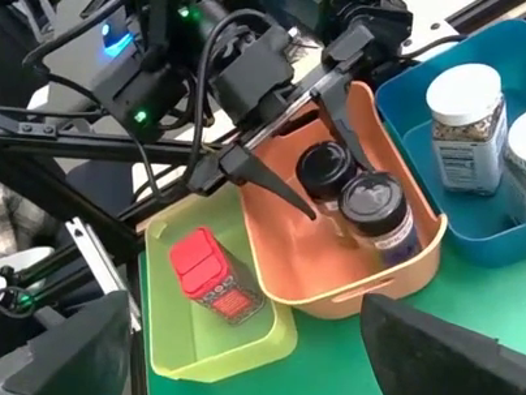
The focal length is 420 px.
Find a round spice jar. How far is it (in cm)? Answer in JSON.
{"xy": [373, 201], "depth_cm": 29.2}
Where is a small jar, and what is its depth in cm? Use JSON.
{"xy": [465, 98], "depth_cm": 29.2}
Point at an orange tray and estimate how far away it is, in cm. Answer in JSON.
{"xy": [317, 274], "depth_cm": 40.9}
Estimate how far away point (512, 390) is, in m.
0.061
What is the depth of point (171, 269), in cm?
47.9
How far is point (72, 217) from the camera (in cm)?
49.2
